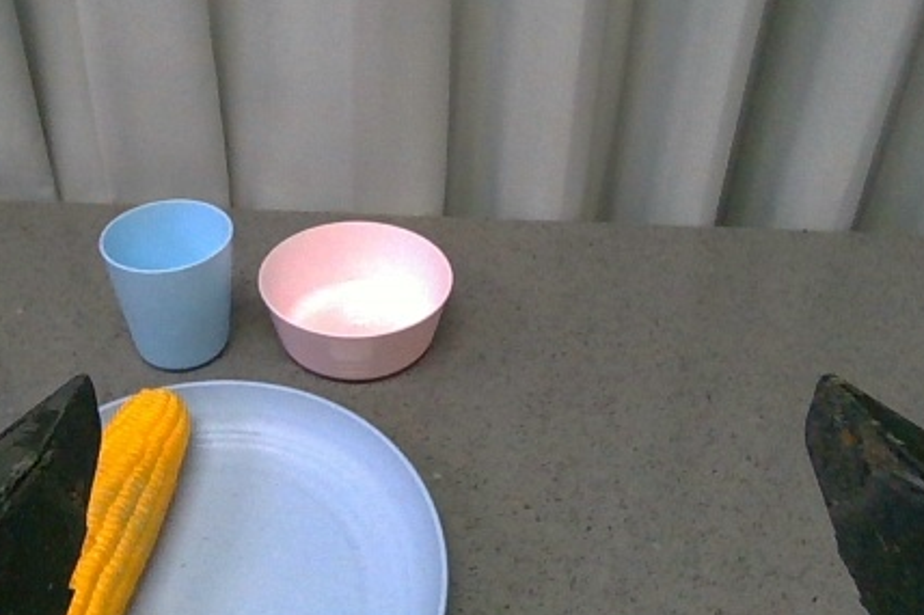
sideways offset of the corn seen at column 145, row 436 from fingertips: 0.115 m to the left
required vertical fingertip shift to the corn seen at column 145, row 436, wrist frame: 0.235 m down
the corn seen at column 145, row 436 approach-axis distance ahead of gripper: 0.227 m
